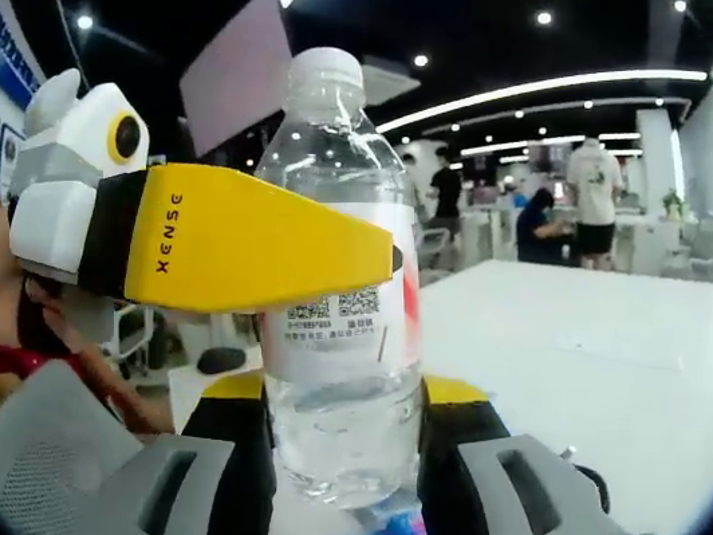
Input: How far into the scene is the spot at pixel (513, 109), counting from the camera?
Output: Approximately 3.723m.
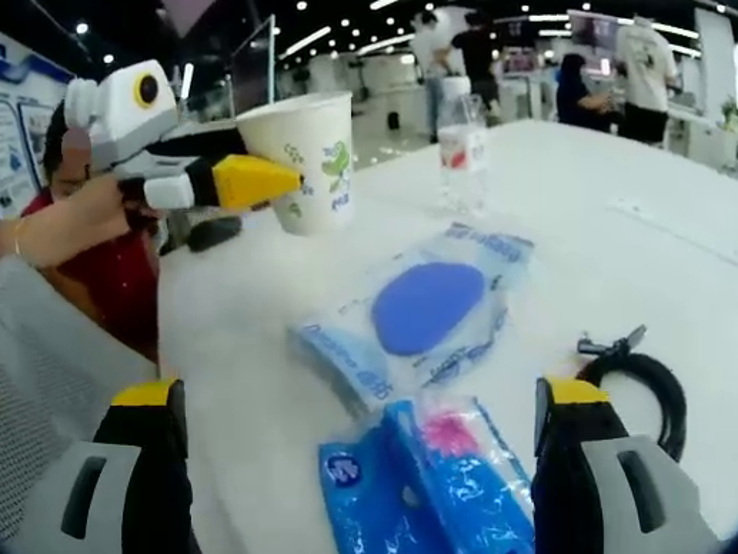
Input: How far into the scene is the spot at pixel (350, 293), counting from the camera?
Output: Approximately 0.284m.
